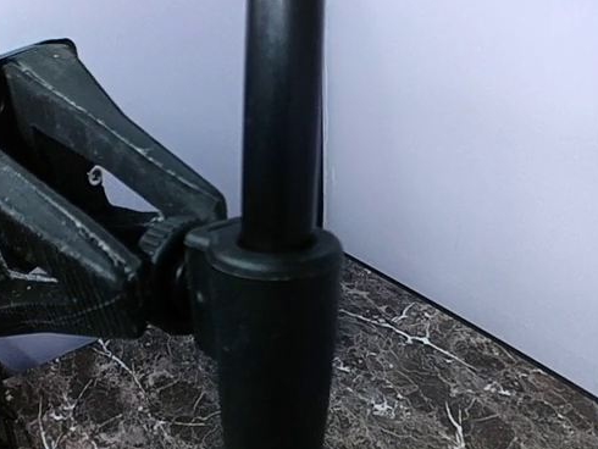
[request] Which sits further from the lens, the collar at <262, 325> or pixel <452, 144>?
[reply] pixel <452, 144>
[request] Which one's further back, pixel <565, 447> or pixel <494, 64>?
[reply] pixel <494, 64>
[request] What distance separates pixel <46, 23> from the camera? Round it.
[reply] 48 centimeters
[request] Which of pixel <64, 66> and pixel <354, 3> is at the front, depth-wise?
[reply] pixel <64, 66>
[request] What is the depth value of pixel <162, 107>? Round it.
[reply] 65 centimeters
